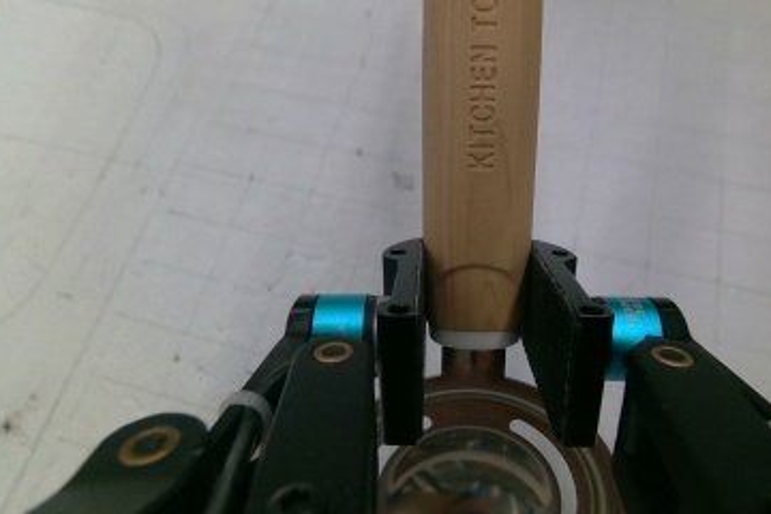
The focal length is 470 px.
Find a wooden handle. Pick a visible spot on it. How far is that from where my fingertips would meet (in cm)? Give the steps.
Where the fingertips would meet: at (470, 288), depth ~ 11.4 cm
Wooden handle: at (459, 183), depth ~ 9.2 cm
Forward = object depth - fingertip depth = 9.2 - 11.4 = -2.2 cm
Right of the fingertips ~ -0.4 cm
Down from the fingertips ~ -2.2 cm
Total distance = sqrt(forward**2 + right**2 + down**2) = sqrt((-2.2)**2 + (-0.4)**2 + (-2.2)**2) = 3.1 cm
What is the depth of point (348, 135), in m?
0.175
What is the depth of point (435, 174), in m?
0.094
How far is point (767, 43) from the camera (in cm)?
18.7
